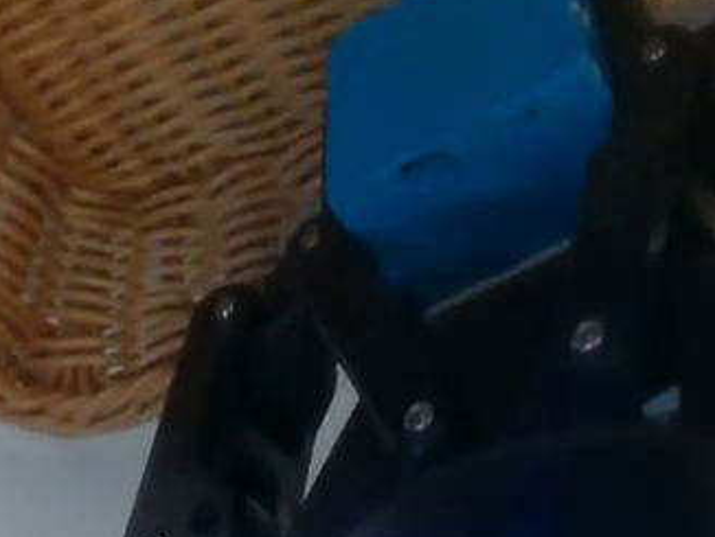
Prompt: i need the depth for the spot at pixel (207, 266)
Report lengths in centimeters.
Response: 31.9 cm

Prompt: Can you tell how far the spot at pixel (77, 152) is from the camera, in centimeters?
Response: 32.7 cm

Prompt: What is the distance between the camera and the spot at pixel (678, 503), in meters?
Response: 0.115 m

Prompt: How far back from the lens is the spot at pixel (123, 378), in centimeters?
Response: 30.8 cm

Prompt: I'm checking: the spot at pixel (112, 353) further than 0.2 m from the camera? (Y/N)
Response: Y

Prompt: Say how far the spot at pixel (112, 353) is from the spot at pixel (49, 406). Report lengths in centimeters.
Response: 1.9 cm

